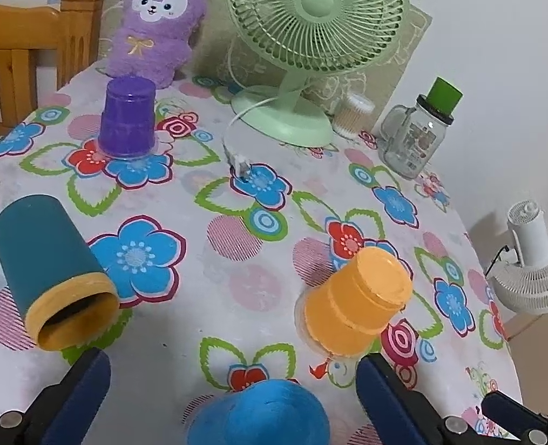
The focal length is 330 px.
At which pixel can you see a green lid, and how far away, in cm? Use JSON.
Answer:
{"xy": [445, 96], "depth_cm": 46.8}

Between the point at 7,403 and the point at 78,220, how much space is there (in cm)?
17.0

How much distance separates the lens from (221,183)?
0.36 meters

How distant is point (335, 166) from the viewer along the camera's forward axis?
0.49m

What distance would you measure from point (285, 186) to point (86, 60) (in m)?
0.43

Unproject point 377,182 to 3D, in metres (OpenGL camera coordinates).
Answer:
(0.164, 0.065, -0.506)

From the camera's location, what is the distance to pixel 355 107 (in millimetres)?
541

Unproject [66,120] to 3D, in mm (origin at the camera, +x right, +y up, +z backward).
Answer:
(-260, 140, -354)

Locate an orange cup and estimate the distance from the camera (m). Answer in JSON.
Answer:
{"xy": [354, 304], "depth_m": 0.227}

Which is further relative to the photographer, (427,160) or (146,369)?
(427,160)

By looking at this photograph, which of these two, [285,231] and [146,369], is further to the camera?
[285,231]

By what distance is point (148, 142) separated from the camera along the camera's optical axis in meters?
0.34

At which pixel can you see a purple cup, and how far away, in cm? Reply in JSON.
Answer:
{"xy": [127, 115], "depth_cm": 30.3}

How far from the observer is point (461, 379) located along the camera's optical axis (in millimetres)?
294

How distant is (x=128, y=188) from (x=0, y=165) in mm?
157

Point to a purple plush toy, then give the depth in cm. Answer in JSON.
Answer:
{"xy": [154, 29], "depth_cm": 41.7}

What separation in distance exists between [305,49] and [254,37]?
66 millimetres

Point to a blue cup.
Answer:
(259, 439)

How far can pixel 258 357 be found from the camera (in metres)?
0.24

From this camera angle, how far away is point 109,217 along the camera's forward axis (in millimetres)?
276

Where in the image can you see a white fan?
(535, 261)

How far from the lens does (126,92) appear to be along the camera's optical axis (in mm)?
293

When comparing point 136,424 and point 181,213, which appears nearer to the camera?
point 136,424
